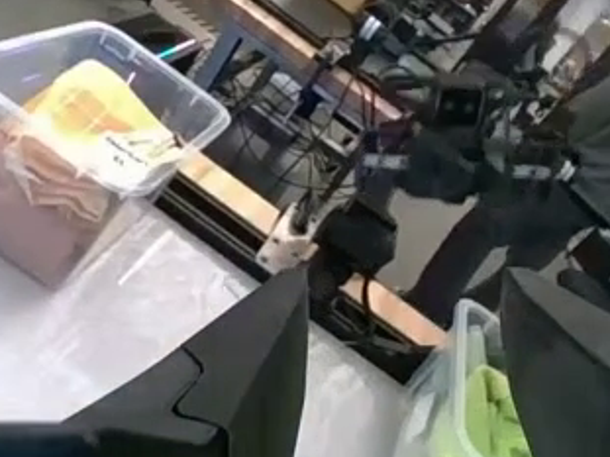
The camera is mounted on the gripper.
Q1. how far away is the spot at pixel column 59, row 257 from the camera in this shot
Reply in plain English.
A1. Its depth is about 58.8 cm.

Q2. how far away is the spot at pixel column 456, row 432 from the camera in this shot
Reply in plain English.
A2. Its depth is about 53.2 cm.

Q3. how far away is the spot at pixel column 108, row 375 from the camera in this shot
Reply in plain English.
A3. Its depth is about 57.4 cm.

